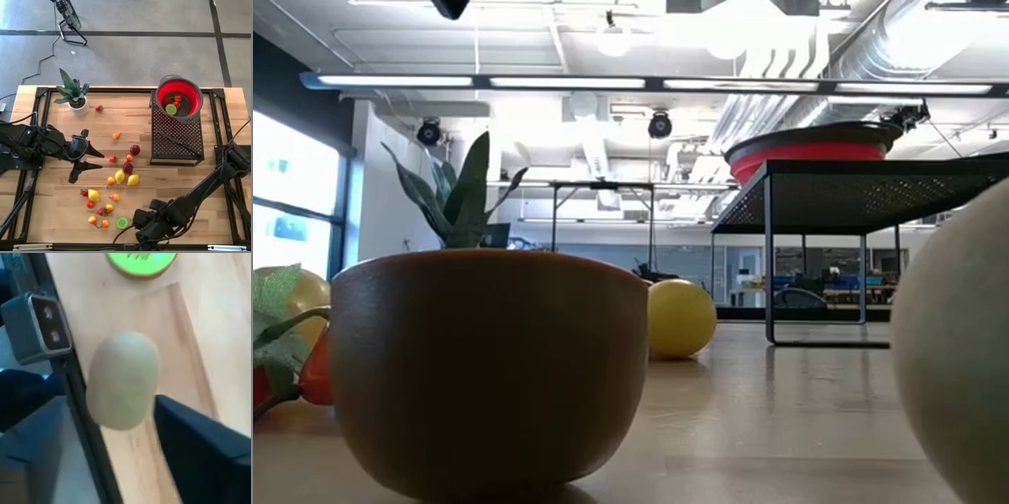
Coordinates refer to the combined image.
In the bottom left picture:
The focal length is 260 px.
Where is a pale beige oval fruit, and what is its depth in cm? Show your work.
Location: (122, 379)
Endpoints: (89, 372), (157, 388)
Span in pixels = √((157 - 89)² + (388 - 372)²) = 70 px
Actual span ≈ 4.6 cm
Depth = focal length × actual span / span in pixels = 260 × 4.6 / 70 = 17.1 cm
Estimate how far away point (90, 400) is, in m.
0.17
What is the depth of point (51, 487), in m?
0.09
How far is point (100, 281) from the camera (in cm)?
20.9
